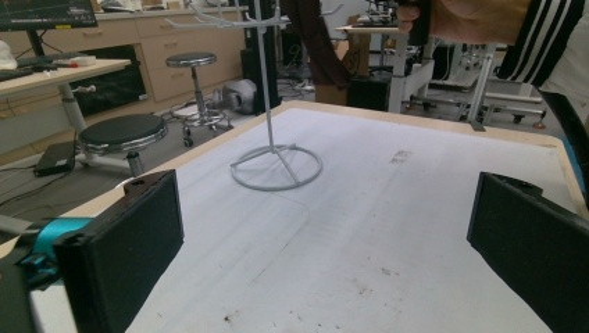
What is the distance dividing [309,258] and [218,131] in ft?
6.89

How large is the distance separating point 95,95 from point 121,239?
2935 mm

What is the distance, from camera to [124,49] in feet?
8.07

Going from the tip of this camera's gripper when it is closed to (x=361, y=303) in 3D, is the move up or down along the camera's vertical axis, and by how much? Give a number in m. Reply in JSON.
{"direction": "down", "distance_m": 0.108}

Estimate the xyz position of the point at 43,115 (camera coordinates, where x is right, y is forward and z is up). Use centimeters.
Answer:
(-131.4, 157.0, 26.1)

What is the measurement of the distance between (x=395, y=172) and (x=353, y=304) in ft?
0.77

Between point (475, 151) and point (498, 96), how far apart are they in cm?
268.7

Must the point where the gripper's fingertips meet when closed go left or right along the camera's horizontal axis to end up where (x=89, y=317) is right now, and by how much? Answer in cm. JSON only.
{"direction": "left", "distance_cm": 4.8}

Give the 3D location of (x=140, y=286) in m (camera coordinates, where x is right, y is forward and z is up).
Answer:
(-0.034, 0.067, -0.027)

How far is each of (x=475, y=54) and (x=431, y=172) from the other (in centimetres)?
419.9

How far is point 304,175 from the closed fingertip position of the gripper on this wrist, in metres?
0.33

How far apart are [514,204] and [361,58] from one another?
2656mm

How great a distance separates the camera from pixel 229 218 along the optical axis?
0.35 meters

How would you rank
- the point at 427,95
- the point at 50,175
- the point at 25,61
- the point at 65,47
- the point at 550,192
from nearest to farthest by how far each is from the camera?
1. the point at 550,192
2. the point at 25,61
3. the point at 50,175
4. the point at 65,47
5. the point at 427,95

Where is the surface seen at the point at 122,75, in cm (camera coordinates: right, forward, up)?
(-147.1, 258.1, 77.7)

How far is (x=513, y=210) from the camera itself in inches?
2.94

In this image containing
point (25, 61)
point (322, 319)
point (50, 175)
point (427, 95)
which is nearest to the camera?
point (322, 319)

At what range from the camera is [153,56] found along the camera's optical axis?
2682 mm

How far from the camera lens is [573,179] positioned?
410 millimetres

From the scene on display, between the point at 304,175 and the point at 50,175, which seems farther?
the point at 50,175

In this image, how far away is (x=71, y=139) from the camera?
2192 mm

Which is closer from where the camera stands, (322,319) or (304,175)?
(322,319)

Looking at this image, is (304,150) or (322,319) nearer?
(322,319)

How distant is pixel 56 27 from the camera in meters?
1.48

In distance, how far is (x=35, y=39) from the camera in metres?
1.50

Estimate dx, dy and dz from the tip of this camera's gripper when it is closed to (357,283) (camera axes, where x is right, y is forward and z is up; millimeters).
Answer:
(47, 154, -99)

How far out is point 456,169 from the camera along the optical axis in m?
0.44
